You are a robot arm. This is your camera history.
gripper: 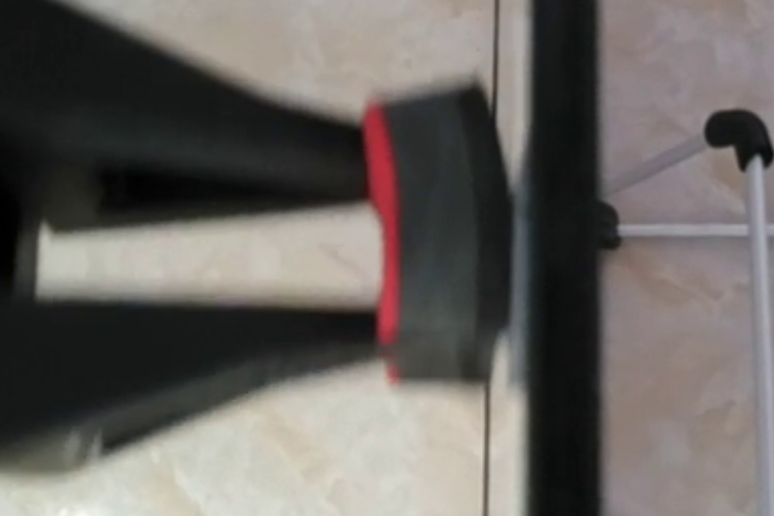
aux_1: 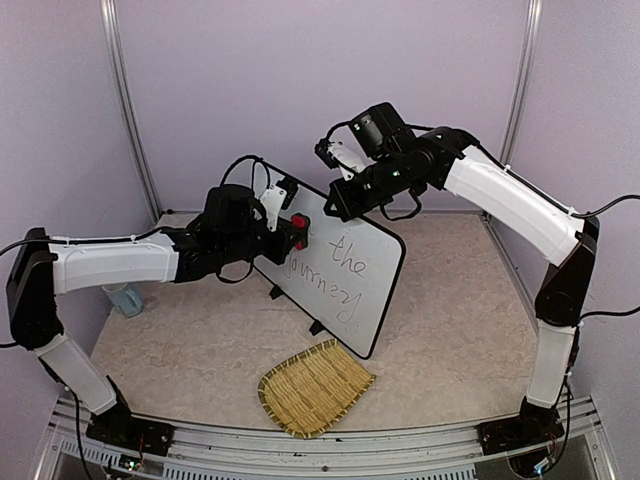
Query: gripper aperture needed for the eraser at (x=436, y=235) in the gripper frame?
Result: 1.8 centimetres wide.
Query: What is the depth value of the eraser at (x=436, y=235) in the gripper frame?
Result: The camera is 14.1 centimetres from the eraser at (x=436, y=235) in the gripper frame.
